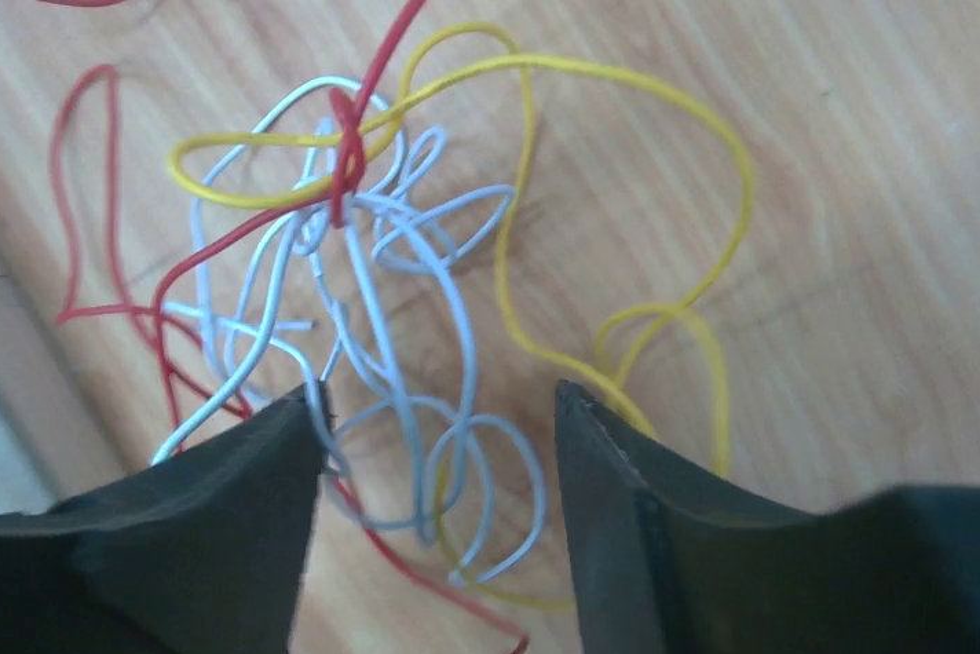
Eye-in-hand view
If you want to line up with the knot at (346, 179), is it a left or a right move?
Answer:
Left
Does the TCP fall short of the knot at (346, 179) after 0.96 cm along its heading?
Answer:
Yes
